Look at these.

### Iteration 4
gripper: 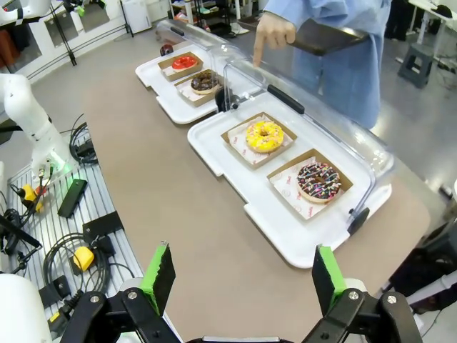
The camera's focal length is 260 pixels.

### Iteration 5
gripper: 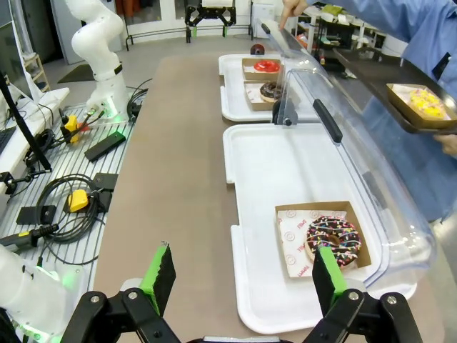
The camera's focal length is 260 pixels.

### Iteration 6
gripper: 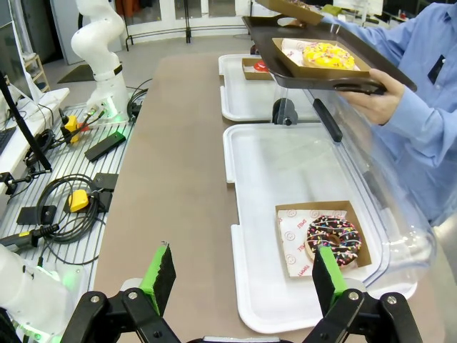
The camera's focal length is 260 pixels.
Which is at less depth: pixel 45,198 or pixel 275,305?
Pixel 275,305.
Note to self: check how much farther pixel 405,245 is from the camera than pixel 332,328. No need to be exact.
Roughly 32 centimetres.
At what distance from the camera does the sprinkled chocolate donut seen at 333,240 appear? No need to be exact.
Roughly 38 centimetres.
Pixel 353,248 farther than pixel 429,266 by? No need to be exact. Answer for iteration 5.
Roughly 15 centimetres.
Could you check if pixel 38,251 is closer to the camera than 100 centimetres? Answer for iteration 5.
Yes.
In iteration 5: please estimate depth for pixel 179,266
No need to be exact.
Roughly 40 centimetres.
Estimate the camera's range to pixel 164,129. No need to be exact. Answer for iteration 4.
Roughly 72 centimetres.
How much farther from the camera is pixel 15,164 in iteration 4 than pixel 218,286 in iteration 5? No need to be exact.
165 centimetres.
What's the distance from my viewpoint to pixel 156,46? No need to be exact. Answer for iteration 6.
Roughly 366 centimetres.
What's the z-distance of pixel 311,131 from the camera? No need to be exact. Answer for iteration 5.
Roughly 61 centimetres.
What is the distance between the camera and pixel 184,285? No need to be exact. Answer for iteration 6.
Roughly 38 centimetres.
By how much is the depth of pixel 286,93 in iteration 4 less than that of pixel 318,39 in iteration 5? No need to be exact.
245 centimetres.
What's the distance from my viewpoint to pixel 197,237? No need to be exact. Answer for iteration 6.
Roughly 44 centimetres.
